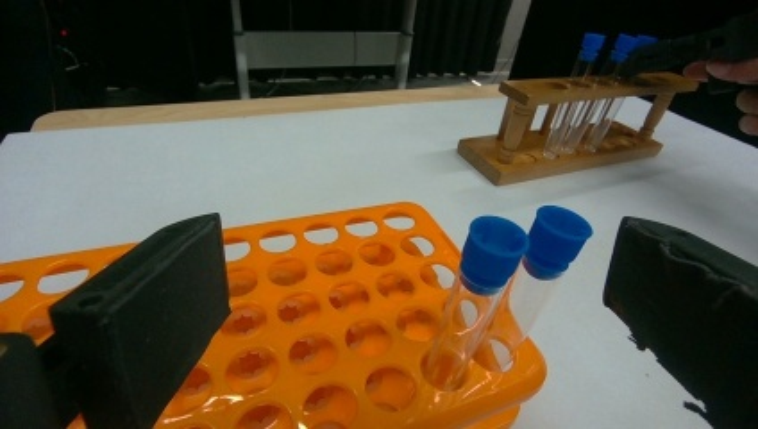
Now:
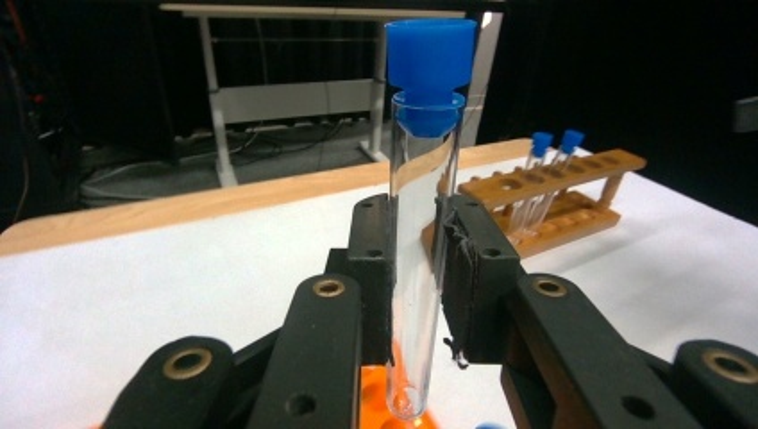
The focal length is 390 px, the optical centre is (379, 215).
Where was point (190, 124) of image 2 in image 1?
[213, 72]
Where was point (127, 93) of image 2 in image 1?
[153, 31]
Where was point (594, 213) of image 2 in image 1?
[634, 141]
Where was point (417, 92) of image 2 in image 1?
moved
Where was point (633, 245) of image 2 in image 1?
[678, 172]
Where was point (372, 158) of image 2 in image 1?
hidden
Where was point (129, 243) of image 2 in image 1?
[161, 131]
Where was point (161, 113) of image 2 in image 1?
[186, 52]
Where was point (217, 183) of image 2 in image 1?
hidden
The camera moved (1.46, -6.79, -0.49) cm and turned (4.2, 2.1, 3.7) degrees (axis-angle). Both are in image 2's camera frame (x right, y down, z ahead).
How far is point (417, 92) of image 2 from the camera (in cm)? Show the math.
In image 1: it moved, so can't triangulate
Estimated depth ≈ 6.5 cm
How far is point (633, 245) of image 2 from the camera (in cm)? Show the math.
In image 1: (678, 172)
Lens distortion: small
Without the rotation = (678, 172) rotated by (-4.2, -2.1, -3.7) degrees = (652, 183)
Shift in y = 183 - 245 = -62 px
Pixels from centre = 183 - 215 = -32 px
Depth = (focal length * move down - pixels from centre * move ahead) / shift = (390 * (-6.79) - (-32) * (-0.49)) / (-62) = (-2648.1 - 15.68) / (-62) = -2663.78 / (-62) = 43.0 cm
